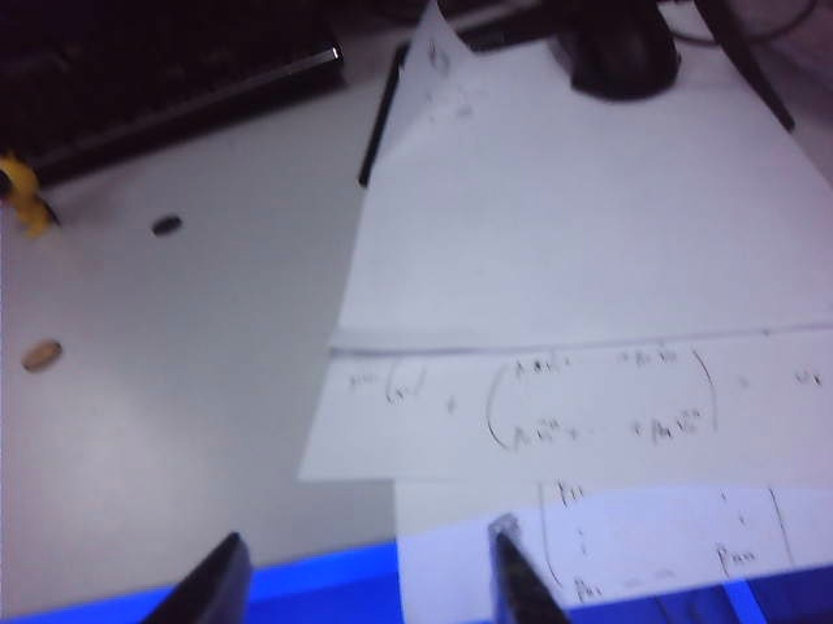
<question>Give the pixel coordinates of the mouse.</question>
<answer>(622, 59)</answer>
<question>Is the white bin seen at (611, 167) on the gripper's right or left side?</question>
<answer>can't see any white bin</answer>
